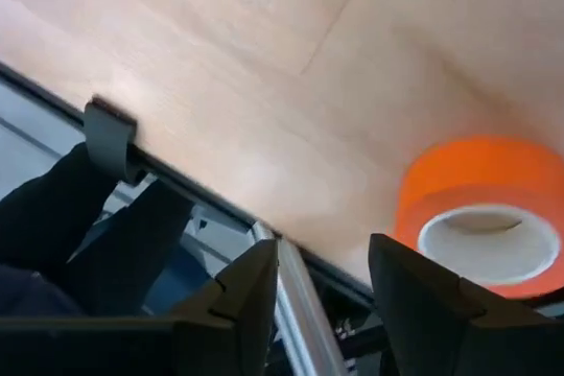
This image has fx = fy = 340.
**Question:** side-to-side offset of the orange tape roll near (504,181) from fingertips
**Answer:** 5.7 cm to the right.

